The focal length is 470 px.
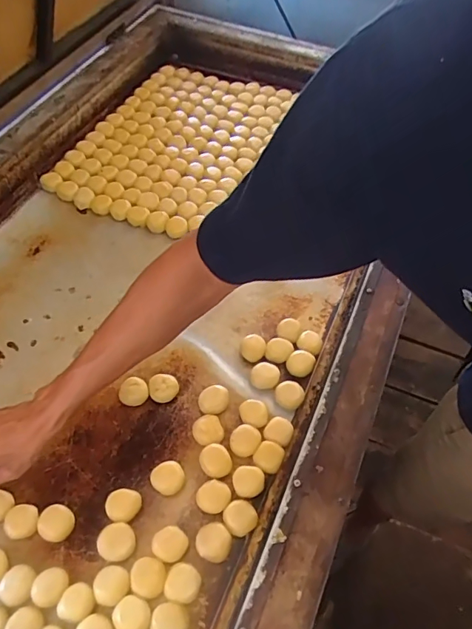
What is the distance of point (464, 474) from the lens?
0.656 m

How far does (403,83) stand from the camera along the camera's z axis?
0.863 feet

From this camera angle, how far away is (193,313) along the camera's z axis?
0.467 metres

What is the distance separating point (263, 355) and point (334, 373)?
0.398 ft

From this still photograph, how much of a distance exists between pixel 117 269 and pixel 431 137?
1.907 feet

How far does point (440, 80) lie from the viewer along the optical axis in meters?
0.267

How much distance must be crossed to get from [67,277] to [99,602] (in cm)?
47.6

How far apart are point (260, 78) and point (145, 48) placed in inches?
10.65

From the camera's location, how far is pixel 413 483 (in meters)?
0.745

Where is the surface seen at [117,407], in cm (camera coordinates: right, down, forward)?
(-16.0, 12.6, 62.6)

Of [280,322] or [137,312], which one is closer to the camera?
[137,312]

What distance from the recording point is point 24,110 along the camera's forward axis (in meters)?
0.863

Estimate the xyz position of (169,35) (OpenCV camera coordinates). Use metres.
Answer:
(-0.151, -0.633, 1.087)

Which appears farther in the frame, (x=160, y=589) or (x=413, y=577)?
(x=413, y=577)

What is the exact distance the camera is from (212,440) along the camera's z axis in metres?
0.588

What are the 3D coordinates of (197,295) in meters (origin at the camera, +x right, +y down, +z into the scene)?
(-0.037, -0.018, 0.450)

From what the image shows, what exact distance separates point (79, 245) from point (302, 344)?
42.3 centimetres

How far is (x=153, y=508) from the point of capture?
55.4 cm

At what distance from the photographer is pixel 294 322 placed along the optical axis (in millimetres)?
696

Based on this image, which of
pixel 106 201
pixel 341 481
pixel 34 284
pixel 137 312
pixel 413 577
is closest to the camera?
pixel 137 312

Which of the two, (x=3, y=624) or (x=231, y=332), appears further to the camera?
(x=231, y=332)

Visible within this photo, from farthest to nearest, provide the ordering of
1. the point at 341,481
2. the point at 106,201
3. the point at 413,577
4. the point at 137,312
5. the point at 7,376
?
the point at 413,577 → the point at 106,201 → the point at 7,376 → the point at 341,481 → the point at 137,312

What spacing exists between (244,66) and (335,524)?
0.947m
